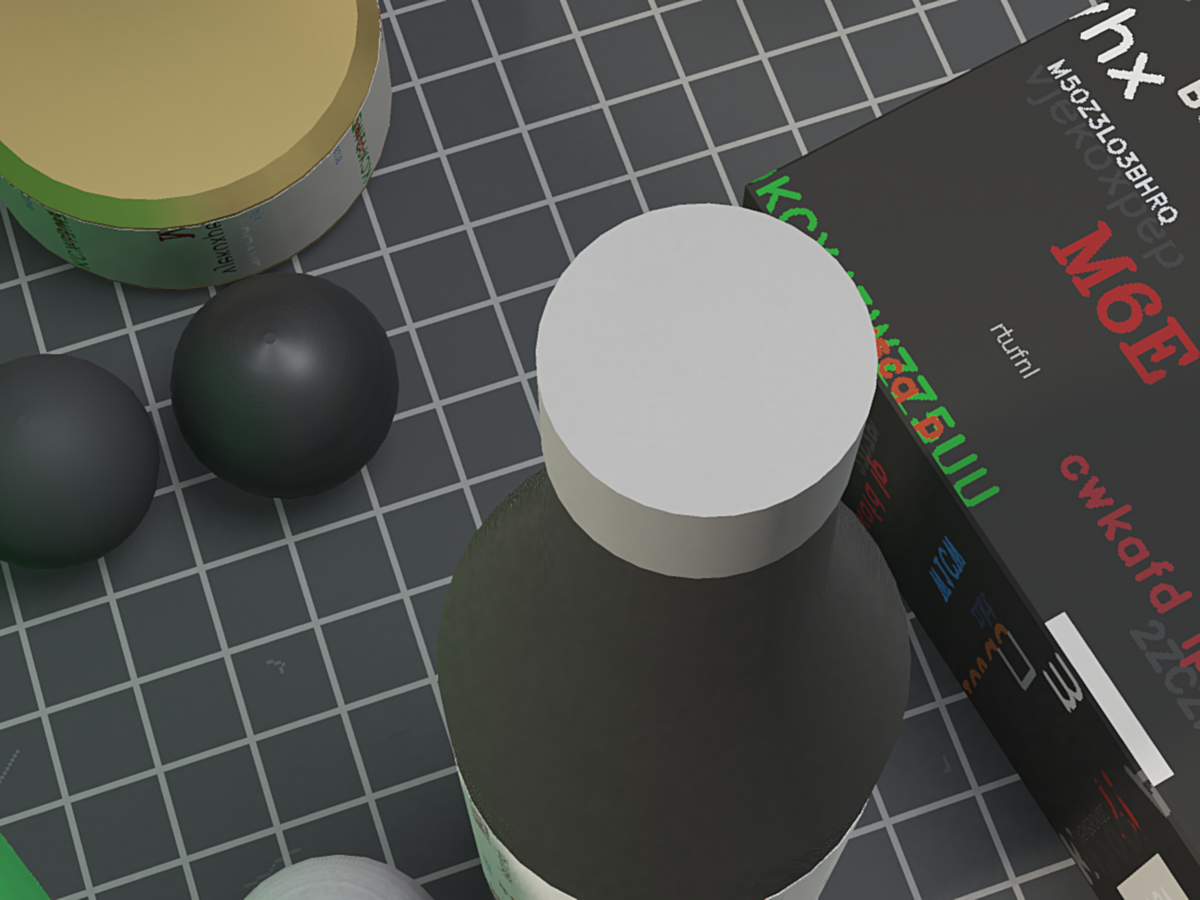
* **the spot at pixel (x=1034, y=833) z-depth:** 414mm.
* **Distance (the bottle at (x=681, y=581), the spot at pixel (x=78, y=614)):** 245mm.
* **nearest to cam (the ball at (x=70, y=462)|the bottle at (x=681, y=581)):** The bottle.
* **the spot at pixel (x=78, y=614) depth (from camera):** 429mm.
* **the spot at pixel (x=1054, y=845) depth:** 413mm.
* **dist the ball at (x=70, y=462) to the spot at pixel (x=617, y=304):** 224mm.
* **the spot at pixel (x=26, y=219) vs the spot at pixel (x=779, y=821) farther:** The spot at pixel (x=26, y=219).
* **farther from camera (the spot at pixel (x=617, y=304) vs the spot at pixel (x=1194, y=82)):** The spot at pixel (x=1194, y=82).
